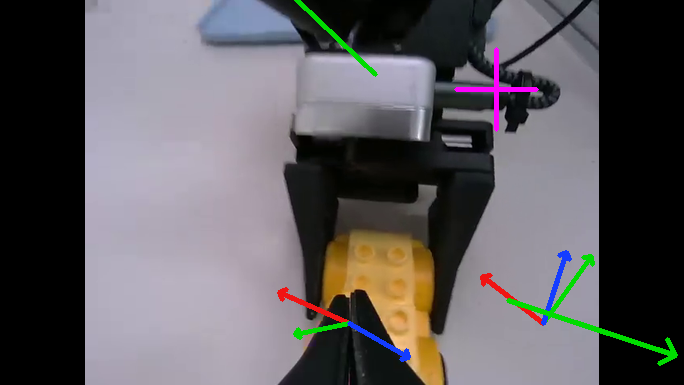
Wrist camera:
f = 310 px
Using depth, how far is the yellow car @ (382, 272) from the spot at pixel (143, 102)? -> Around 30.0 centimetres
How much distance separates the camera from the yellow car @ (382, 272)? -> Around 14.6 centimetres
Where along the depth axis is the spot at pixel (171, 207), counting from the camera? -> Around 22.1 centimetres
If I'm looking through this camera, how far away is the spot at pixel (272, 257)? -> Around 19.5 centimetres
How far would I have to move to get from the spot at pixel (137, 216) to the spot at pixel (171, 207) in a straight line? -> Around 2.2 centimetres
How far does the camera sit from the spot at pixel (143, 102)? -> Around 30.7 centimetres
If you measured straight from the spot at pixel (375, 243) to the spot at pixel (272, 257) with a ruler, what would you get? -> Around 7.4 centimetres
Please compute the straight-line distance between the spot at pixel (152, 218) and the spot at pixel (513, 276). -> Around 23.8 centimetres
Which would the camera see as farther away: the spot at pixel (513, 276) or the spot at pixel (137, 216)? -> The spot at pixel (137, 216)
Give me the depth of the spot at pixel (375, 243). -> Around 15.5 centimetres
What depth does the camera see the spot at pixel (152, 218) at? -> Around 21.5 centimetres
